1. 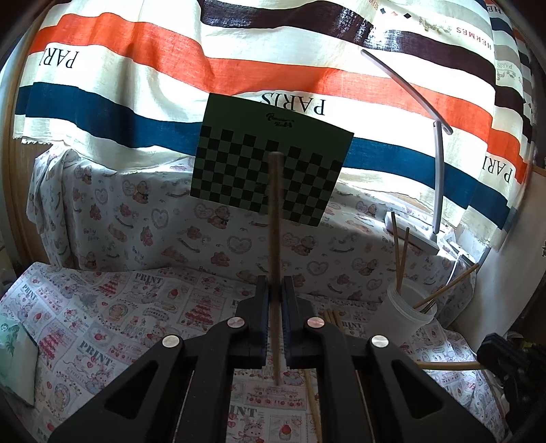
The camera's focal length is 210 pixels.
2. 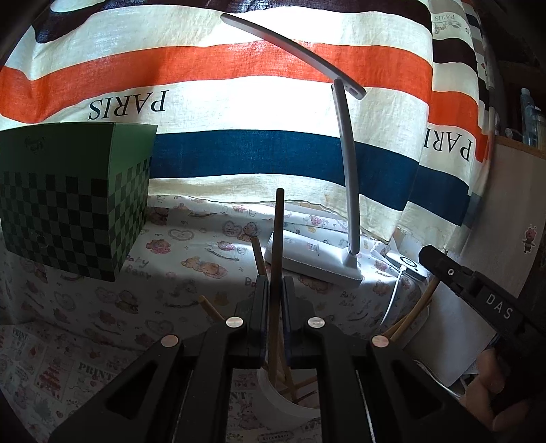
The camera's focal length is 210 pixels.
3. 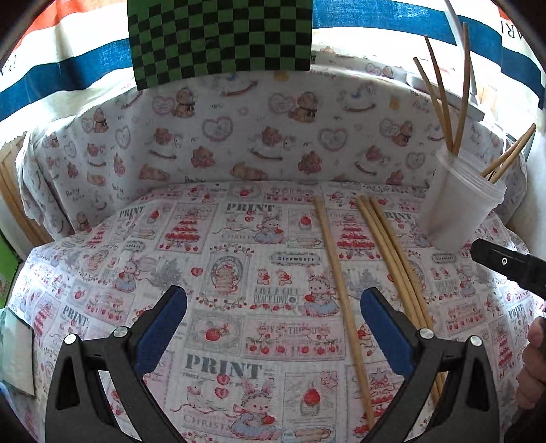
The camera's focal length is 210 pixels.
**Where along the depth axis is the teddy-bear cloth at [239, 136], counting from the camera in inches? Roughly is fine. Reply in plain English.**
Estimated at 9in.

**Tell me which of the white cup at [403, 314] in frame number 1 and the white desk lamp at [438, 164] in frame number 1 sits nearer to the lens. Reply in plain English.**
the white cup

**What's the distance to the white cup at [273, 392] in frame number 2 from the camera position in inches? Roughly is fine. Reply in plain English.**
Its depth is about 5in.

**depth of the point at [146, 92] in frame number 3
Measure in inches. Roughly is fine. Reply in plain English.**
That's 7in.

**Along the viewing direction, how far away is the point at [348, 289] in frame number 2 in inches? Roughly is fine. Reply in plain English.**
Depth: 10in.

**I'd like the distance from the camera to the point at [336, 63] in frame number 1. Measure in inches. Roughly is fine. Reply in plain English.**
The depth is 11in.

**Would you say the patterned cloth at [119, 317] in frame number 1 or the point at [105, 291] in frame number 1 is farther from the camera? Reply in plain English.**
The point at [105, 291] in frame number 1 is the more distant one.

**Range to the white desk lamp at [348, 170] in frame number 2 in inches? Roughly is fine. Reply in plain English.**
It's 9in away.

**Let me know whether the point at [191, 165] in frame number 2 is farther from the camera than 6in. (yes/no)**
yes

